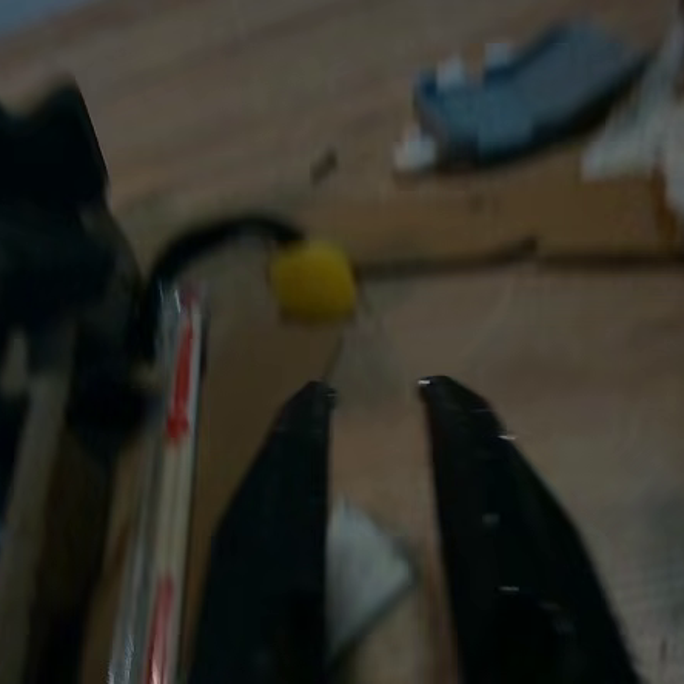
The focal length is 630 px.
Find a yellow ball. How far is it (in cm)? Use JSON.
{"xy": [311, 276], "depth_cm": 21.9}
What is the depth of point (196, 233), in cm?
26.3
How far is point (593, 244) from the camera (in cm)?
21.2
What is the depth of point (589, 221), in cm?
21.9
